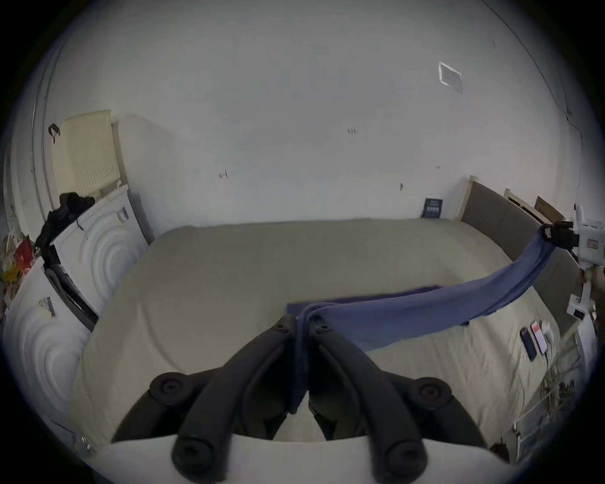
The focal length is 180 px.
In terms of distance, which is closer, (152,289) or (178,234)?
(152,289)

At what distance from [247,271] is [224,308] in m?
0.170

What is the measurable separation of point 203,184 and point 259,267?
579mm

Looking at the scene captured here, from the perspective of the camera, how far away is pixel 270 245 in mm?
744

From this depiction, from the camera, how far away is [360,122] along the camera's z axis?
703mm

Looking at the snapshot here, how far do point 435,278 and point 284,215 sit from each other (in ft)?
2.567

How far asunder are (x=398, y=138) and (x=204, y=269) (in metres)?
1.095

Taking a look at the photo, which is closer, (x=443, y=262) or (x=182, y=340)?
(x=182, y=340)

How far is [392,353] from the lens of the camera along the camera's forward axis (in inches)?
13.66

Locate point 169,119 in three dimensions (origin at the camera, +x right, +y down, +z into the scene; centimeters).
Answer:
(-67.5, -62.5, 59.0)

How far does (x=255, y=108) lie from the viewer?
641 millimetres

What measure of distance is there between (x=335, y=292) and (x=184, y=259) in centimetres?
61.3

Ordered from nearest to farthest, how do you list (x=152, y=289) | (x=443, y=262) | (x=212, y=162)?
(x=152, y=289), (x=443, y=262), (x=212, y=162)

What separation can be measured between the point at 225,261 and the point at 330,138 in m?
0.718

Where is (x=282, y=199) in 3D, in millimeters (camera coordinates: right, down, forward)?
(-106, -224, 905)

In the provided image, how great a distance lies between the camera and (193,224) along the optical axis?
942mm

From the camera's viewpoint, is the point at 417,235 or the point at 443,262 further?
the point at 417,235

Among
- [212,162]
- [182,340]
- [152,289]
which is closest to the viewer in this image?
[182,340]

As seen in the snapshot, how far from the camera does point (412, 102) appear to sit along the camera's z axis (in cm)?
62.6

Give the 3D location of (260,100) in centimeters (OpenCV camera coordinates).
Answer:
(-18.9, -63.9, 62.1)

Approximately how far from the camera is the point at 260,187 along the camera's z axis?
2.823 feet

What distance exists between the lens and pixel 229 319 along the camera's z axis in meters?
0.435

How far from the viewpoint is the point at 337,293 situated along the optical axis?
1.704 feet
